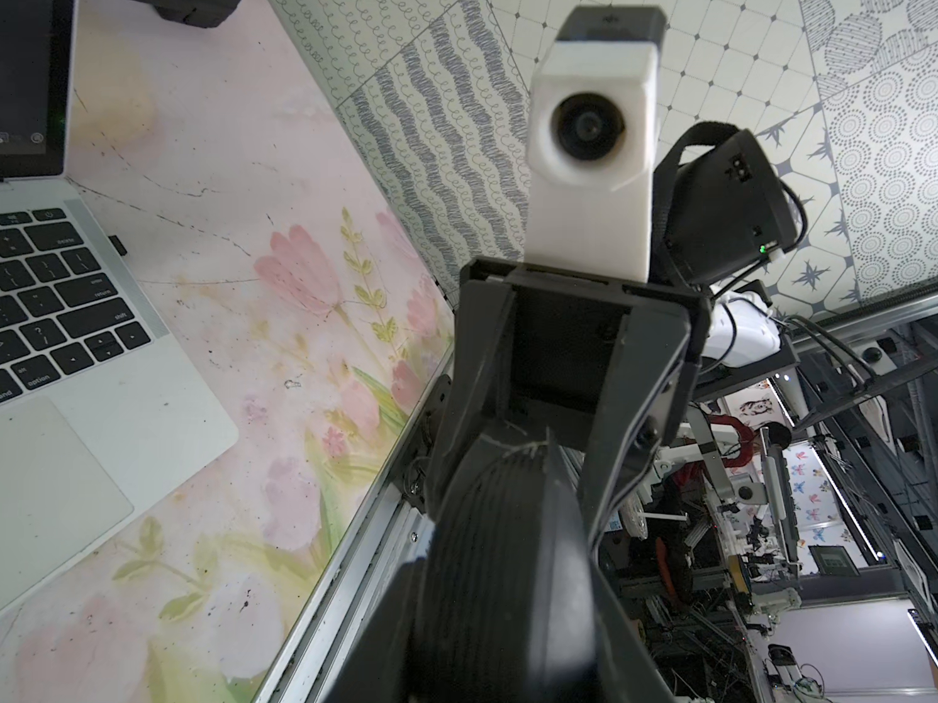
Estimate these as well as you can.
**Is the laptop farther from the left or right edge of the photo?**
right

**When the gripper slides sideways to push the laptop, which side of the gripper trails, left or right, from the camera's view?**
right

